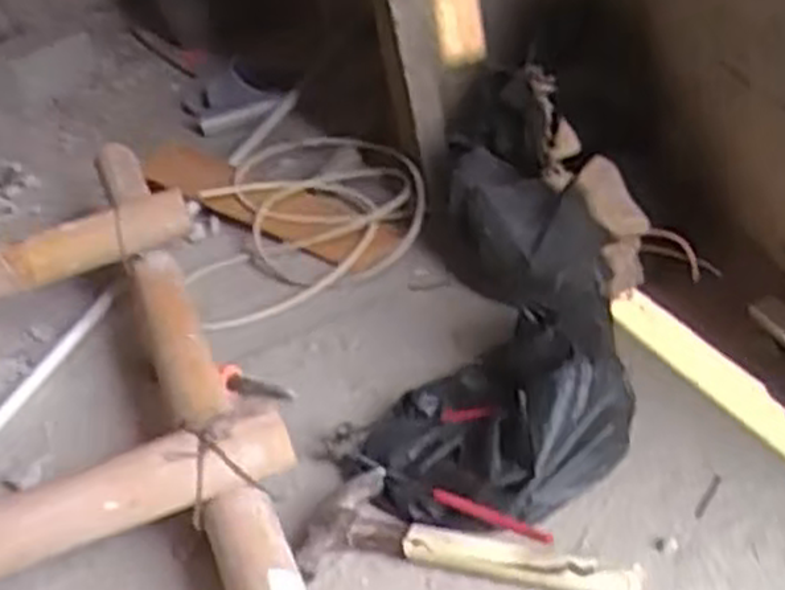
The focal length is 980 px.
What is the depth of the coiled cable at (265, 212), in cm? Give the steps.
Endpoints: (203, 324), (415, 241)
Actual span ≈ 30.2 cm
Span in the image = √((415 - 203)² + (324 - 241)²) = 228 px
Distance from the camera = focal length · actual span / span in the image = 980 · 30.2 / 228 = 129.8 cm
